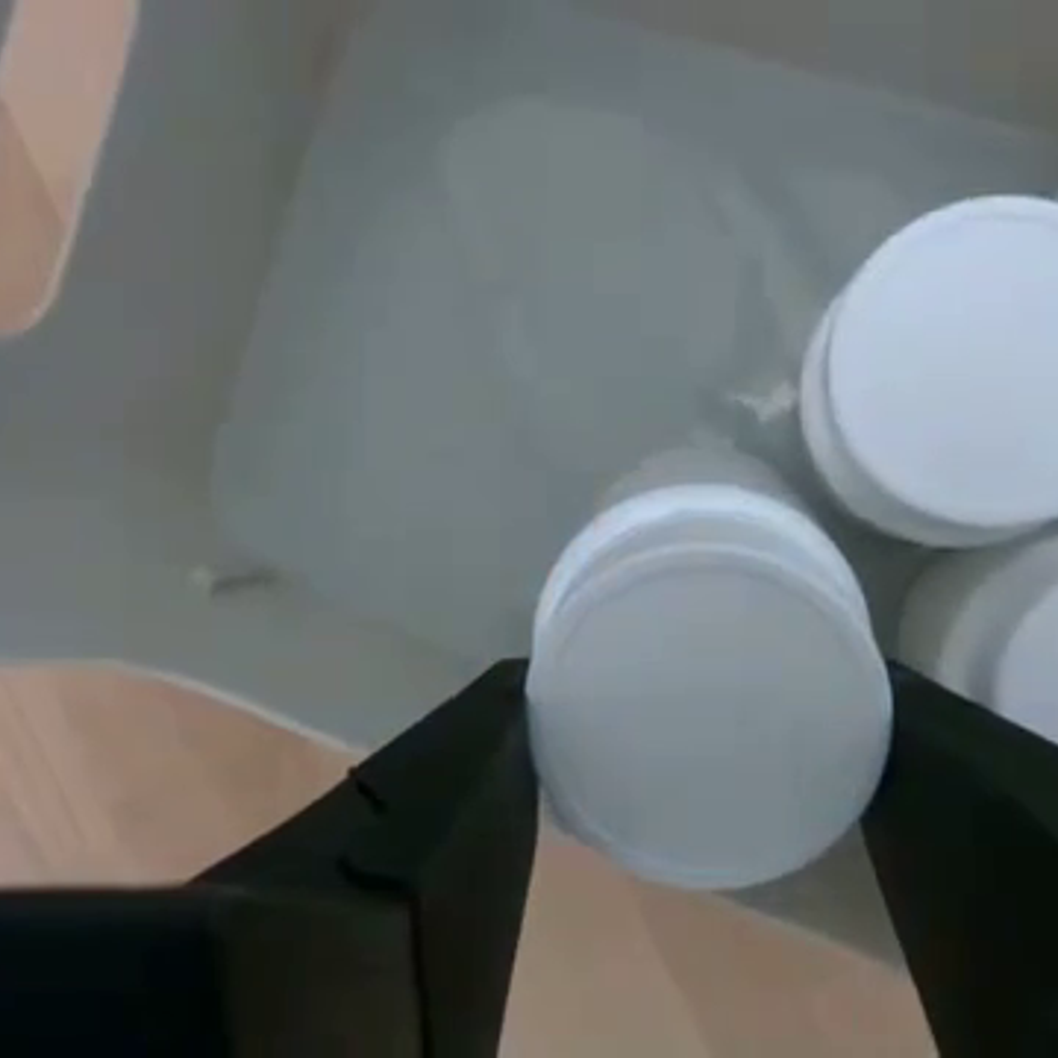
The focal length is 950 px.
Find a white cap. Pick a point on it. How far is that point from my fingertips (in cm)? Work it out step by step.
Where the fingertips would meet: at (690, 695), depth ≈ 10.9 cm
White cap: at (988, 377), depth ≈ 10.0 cm
Ahead = object depth - fingertip depth = 10.0 - 10.9 = -0.9 cm
Right of the fingertips ≈ 3.1 cm
Down from the fingertips ≈ -3.5 cm
Total distance = sqrt(ahead^2 + right^2 + down^2) = sqrt((-0.9)^2 + 3.1^2 + (-3.5)^2) = 4.8 cm
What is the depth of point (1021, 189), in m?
0.17
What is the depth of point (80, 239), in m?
0.14
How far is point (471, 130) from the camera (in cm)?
18.5
